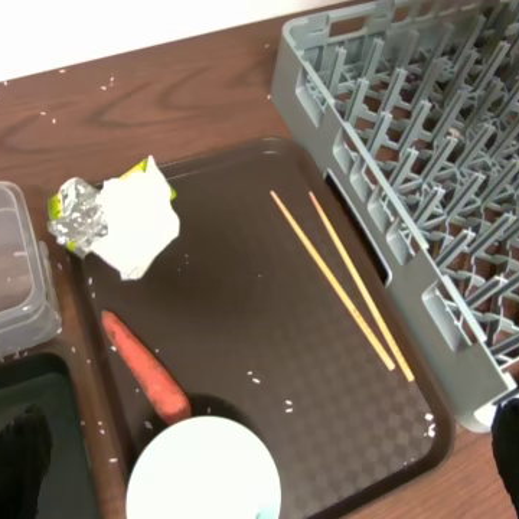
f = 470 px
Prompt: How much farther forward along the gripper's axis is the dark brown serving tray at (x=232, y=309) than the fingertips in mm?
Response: 341

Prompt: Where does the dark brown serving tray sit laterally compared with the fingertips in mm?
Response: left 42

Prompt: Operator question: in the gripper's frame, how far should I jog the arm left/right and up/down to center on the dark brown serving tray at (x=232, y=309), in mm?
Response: left 42 and down 186

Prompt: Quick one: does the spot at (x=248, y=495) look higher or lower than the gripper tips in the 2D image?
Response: lower

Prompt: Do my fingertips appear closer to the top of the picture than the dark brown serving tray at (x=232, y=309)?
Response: no

